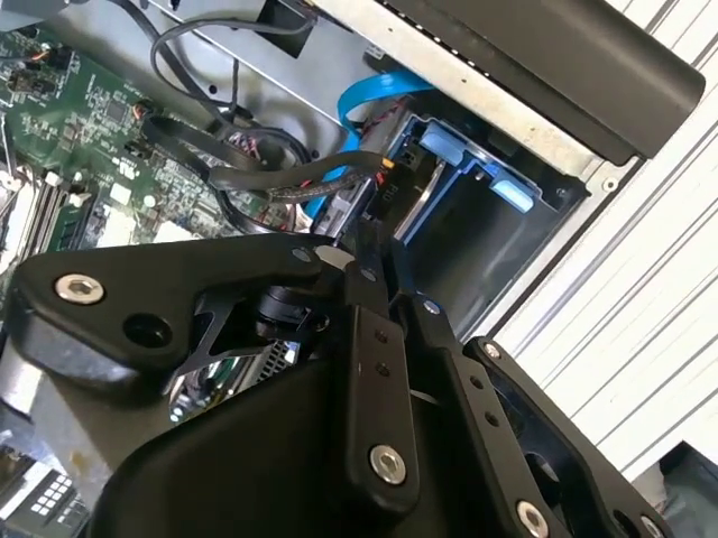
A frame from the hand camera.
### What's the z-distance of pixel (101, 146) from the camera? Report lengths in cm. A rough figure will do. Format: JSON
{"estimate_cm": 31}

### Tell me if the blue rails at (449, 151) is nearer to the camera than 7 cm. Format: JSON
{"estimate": false}

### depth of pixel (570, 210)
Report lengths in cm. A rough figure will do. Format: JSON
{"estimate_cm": 16}

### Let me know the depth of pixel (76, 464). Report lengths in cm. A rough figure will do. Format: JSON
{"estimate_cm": 6}

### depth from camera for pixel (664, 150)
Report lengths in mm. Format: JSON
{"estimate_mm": 300}

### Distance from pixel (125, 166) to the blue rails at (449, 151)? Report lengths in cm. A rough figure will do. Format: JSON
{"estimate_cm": 26}

